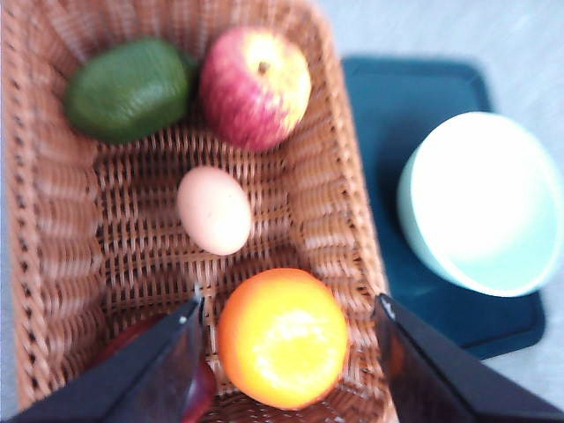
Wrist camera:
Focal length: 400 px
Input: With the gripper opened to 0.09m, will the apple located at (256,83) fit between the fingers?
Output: yep
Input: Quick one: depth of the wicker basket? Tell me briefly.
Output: 0.25m, roughly.
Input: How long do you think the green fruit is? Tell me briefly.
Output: I'd say 0.08m.
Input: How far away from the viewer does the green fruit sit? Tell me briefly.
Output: Approximately 0.23m.
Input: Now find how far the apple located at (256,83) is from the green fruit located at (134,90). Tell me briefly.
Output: Somewhere around 0.07m.
